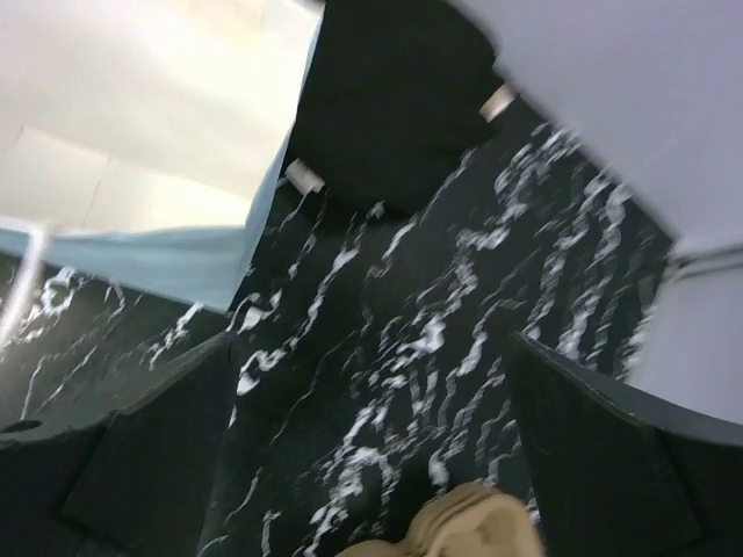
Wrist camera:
Q: Would you say the brown pulp cup carrier is left or right of the gripper?
A: Right.
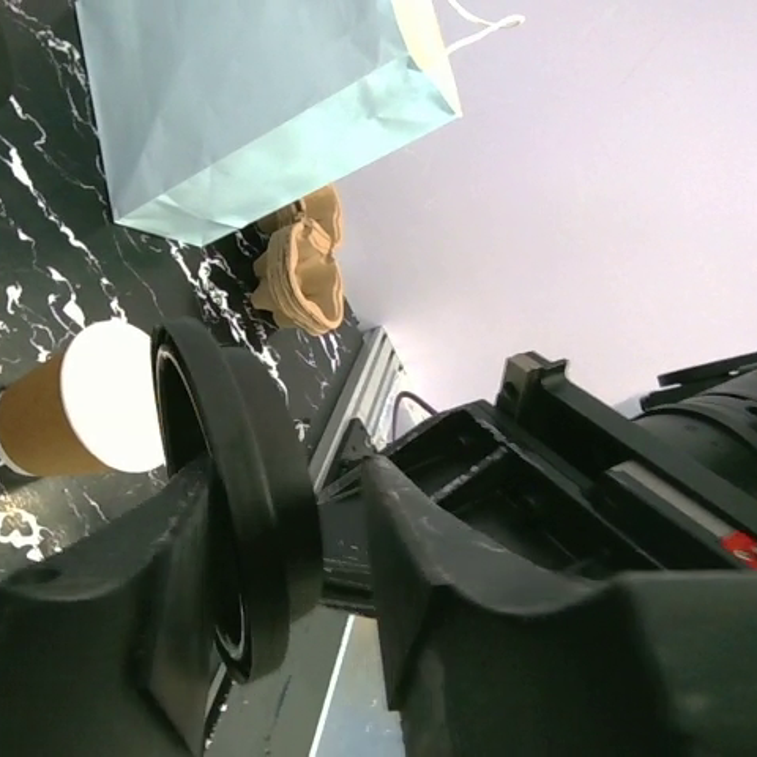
Q: Would you say the tan paper cup is left or right of the gripper?
A: Left.
